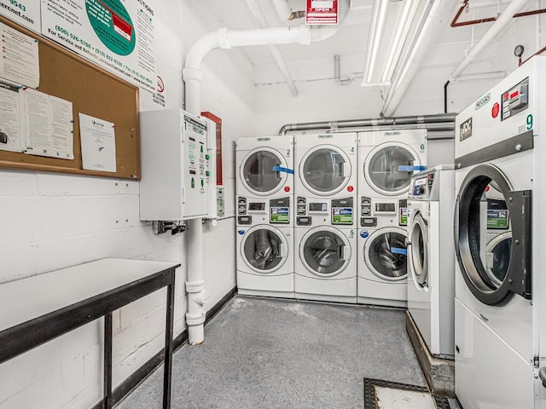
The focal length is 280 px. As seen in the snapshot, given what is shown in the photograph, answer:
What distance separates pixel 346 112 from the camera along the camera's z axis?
3.97 meters

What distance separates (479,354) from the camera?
1.34 m

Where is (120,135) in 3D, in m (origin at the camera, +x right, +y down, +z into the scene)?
(-0.88, -0.40, 1.61)

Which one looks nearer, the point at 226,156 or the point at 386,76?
the point at 386,76

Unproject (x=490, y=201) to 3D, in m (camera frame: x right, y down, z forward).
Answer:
(1.04, -0.01, 1.34)

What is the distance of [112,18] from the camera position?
1.57 meters

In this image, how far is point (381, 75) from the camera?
2580 mm

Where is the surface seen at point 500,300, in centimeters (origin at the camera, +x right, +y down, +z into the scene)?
(90, 38, 111)

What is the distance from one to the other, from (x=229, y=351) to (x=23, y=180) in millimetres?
1749

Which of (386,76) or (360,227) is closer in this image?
(386,76)

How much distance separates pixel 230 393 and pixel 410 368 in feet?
4.10

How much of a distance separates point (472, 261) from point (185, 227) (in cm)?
182

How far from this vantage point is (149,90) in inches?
74.4

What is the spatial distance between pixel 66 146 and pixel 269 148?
2160 millimetres

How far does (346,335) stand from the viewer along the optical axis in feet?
8.00

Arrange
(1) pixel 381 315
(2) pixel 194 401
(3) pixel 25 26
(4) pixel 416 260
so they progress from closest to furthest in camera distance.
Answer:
(3) pixel 25 26
(2) pixel 194 401
(4) pixel 416 260
(1) pixel 381 315

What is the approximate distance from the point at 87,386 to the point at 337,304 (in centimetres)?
239

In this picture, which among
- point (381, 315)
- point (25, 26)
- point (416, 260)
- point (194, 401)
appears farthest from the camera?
point (381, 315)

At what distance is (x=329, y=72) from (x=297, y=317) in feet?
10.8

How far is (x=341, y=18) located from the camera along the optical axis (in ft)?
6.36

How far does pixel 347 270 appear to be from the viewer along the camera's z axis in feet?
10.2

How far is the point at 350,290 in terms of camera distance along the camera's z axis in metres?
3.10
